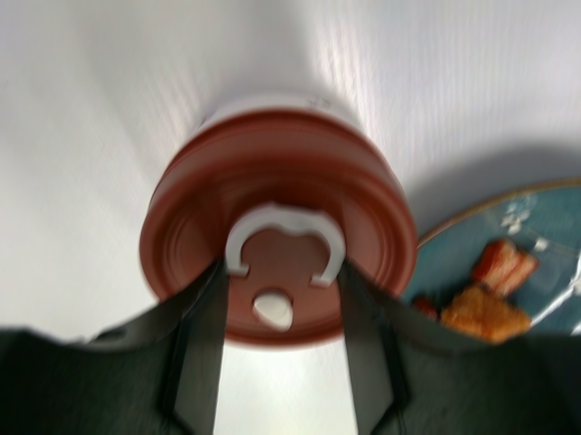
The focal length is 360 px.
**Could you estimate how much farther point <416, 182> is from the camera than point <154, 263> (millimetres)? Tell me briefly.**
About 67 mm further away.

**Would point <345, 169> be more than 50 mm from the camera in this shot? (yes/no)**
yes

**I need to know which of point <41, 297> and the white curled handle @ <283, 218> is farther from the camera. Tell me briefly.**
Looks like point <41, 297>.

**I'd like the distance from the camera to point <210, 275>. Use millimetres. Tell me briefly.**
Point <210, 275> sits about 120 mm away.

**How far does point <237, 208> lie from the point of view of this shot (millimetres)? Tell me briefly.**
It's roughly 130 mm from the lens.

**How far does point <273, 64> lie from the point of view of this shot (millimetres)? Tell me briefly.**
Close to 167 mm.

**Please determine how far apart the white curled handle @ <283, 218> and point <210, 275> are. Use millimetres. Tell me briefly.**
Just about 32 mm.

